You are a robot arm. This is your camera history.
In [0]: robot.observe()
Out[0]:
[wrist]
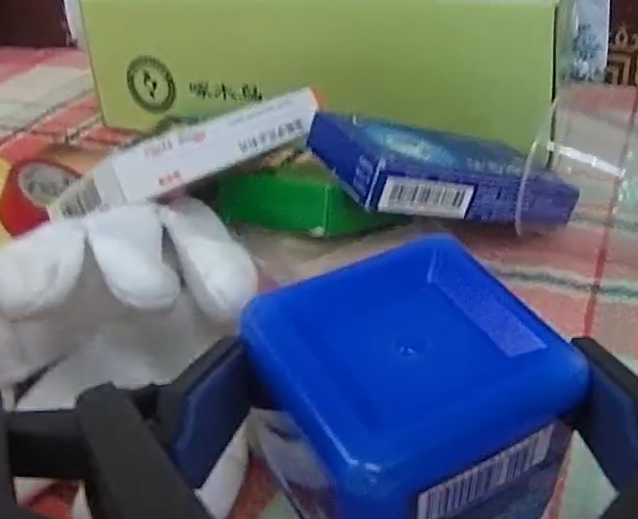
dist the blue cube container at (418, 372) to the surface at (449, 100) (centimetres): 25
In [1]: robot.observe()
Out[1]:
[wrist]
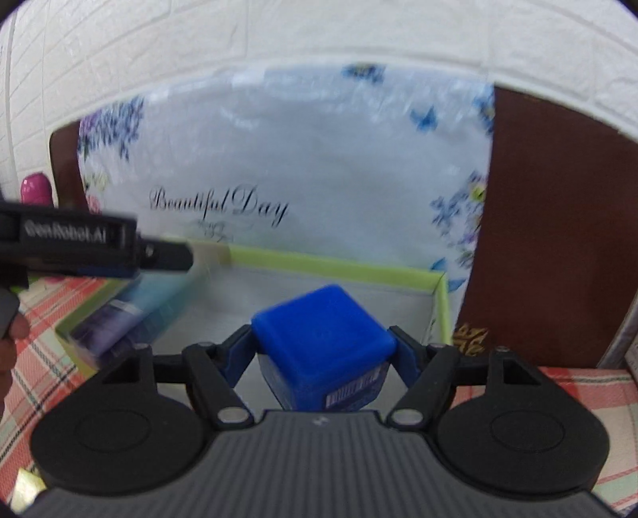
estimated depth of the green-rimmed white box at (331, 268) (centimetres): 24
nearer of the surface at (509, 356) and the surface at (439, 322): surface at (509, 356)
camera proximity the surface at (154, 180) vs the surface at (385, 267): surface at (385, 267)
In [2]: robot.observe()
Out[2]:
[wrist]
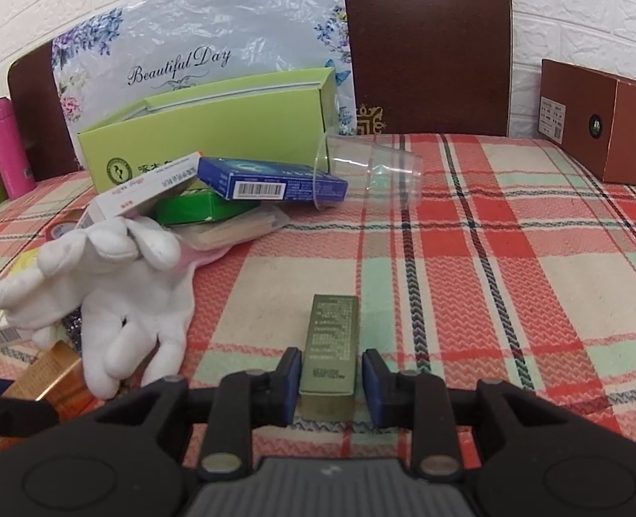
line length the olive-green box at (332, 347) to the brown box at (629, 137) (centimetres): 36
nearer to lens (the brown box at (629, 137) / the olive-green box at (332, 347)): olive-green box
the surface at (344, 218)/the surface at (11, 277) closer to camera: surface at (11, 277)
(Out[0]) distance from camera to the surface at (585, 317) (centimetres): 26
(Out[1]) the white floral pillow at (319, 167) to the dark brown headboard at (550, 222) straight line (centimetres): 19
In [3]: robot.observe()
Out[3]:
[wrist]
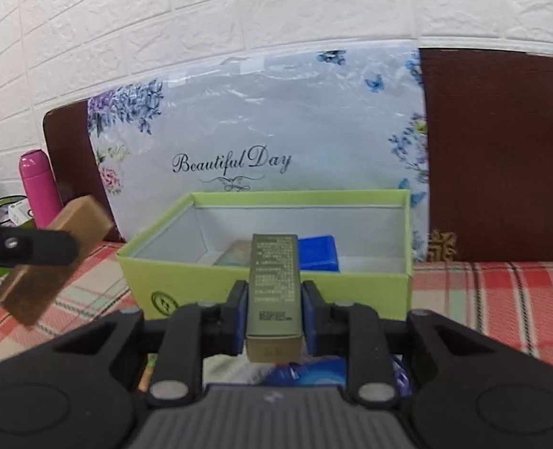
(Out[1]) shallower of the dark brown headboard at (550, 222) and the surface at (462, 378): surface at (462, 378)
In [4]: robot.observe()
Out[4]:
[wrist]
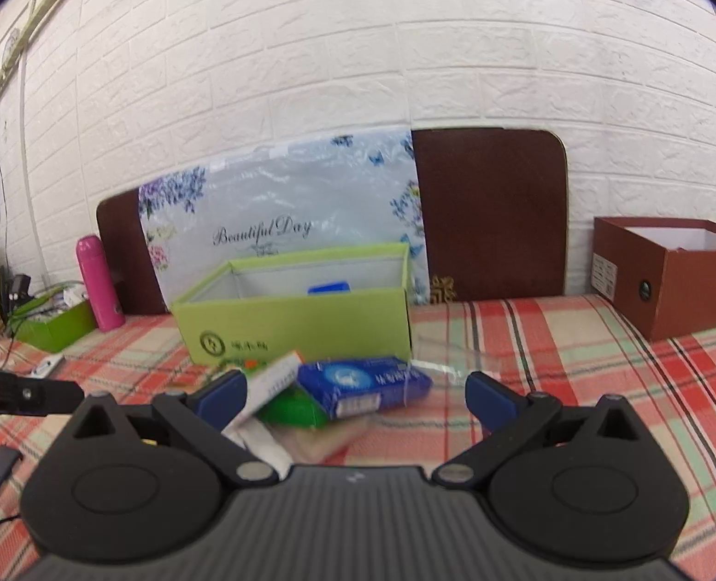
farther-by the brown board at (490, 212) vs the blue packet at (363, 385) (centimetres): 17
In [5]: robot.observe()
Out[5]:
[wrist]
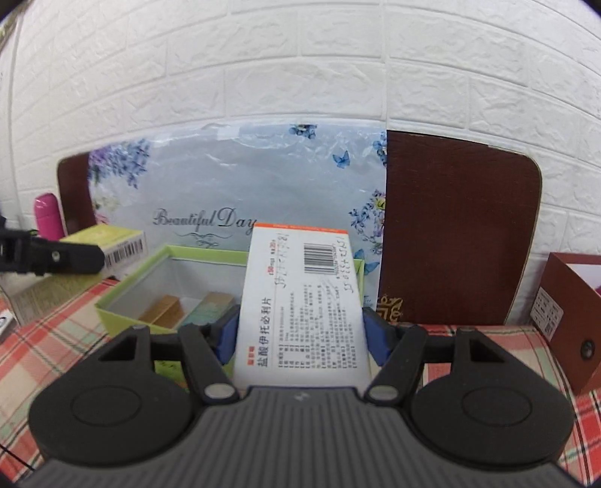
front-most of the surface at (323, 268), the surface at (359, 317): surface at (359, 317)
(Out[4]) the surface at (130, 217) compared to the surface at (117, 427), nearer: surface at (117, 427)
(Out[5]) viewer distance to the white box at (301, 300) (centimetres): 14
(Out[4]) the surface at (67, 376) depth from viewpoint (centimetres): 39
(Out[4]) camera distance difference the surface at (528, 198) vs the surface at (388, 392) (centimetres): 14
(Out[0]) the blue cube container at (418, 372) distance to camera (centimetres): 12
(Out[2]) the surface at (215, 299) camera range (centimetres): 23
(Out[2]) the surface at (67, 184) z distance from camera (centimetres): 48
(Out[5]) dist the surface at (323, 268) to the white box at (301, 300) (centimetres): 3
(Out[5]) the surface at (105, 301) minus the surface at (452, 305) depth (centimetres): -8
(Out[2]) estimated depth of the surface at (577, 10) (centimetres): 33
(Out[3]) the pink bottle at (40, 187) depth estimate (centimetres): 53
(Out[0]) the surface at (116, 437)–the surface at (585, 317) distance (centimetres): 22
